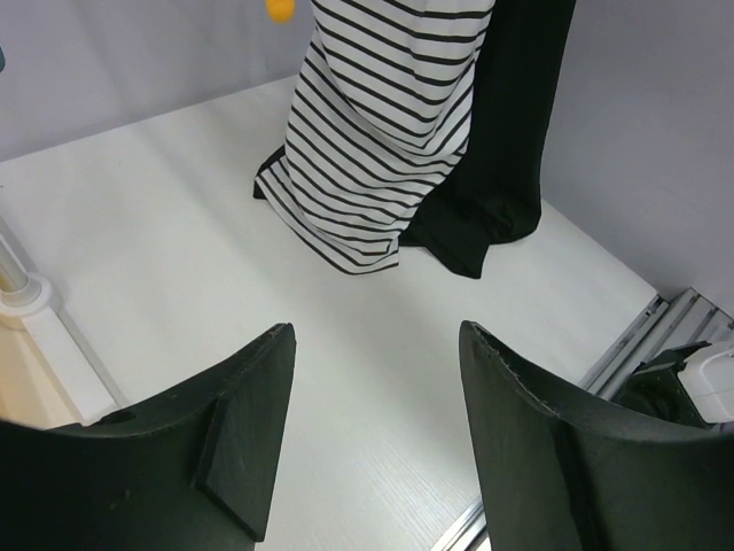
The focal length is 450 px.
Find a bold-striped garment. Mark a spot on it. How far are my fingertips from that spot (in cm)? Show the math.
Where the fingertips would meet: at (375, 334), depth ~ 14.9 cm
Bold-striped garment: at (381, 115), depth ~ 45.0 cm
Ahead = object depth - fingertip depth = 45.0 - 14.9 = 30.1 cm
Right of the fingertips ~ 0.8 cm
Down from the fingertips ~ -18.1 cm
Distance = sqrt(ahead**2 + right**2 + down**2) = sqrt(30.1**2 + 0.8**2 + (-18.1)**2) = 35.1 cm
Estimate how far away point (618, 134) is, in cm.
65.2
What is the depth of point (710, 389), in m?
0.380
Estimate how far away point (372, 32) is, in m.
0.415
